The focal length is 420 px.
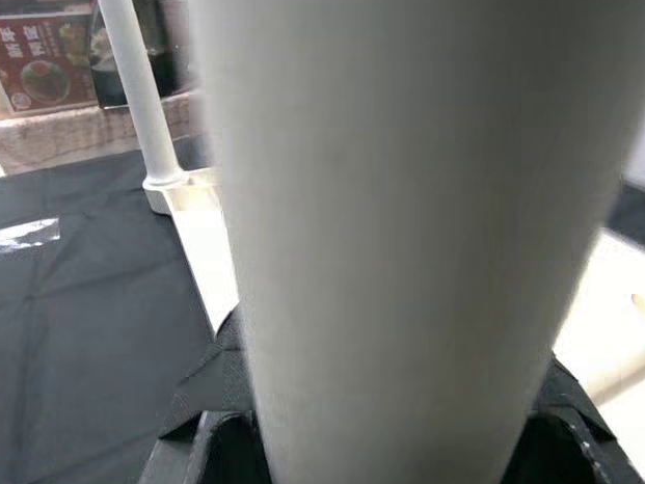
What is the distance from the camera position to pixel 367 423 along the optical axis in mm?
61

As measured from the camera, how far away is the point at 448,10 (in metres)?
0.041

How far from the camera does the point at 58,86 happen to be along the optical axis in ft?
2.971

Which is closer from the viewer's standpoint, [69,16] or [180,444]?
[180,444]

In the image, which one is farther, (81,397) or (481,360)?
(81,397)

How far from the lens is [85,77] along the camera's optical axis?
917 mm

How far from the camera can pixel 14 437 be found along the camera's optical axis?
28.3cm

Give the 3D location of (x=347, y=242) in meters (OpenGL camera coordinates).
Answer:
(0.003, 0.000, -0.049)

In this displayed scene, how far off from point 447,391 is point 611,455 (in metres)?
0.028

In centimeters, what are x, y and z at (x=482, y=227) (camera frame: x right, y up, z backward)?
(1.8, 0.2, -4.6)

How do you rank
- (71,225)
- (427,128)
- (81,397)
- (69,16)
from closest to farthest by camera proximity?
(427,128)
(81,397)
(71,225)
(69,16)

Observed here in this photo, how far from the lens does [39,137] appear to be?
0.905 meters

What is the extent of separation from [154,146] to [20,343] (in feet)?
0.747

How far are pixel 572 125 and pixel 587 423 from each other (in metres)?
0.050

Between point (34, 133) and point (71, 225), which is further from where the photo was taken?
point (34, 133)

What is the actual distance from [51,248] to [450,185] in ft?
1.722

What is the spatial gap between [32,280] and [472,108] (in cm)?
48.7

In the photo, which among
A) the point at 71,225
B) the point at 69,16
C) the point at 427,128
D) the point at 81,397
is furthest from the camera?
the point at 69,16

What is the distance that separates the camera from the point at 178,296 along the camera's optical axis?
0.393 meters

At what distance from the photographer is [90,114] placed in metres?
0.928

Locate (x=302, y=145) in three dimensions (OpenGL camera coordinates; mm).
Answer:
(-2, 11, -47)

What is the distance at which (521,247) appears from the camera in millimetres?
47

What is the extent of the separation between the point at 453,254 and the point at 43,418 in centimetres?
34.6
